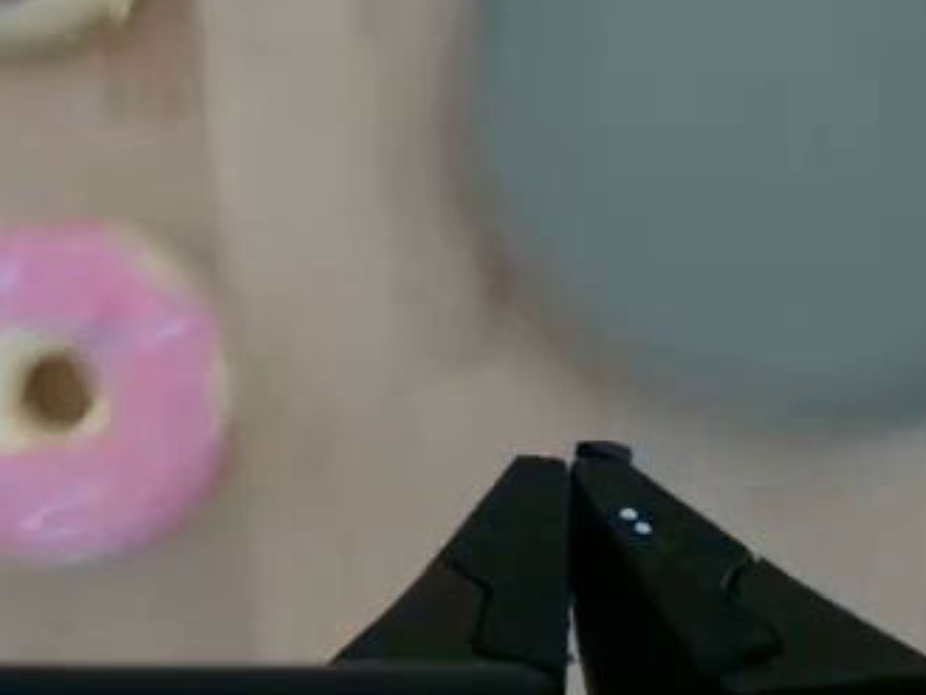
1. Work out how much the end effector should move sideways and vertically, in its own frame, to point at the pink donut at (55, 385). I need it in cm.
left 11.5 and down 3.9
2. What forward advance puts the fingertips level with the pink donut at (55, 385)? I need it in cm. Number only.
11.1
